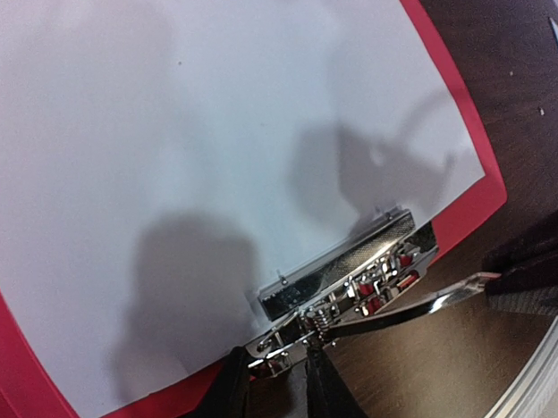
> Where in the image can you see the metal clip?
(351, 271)
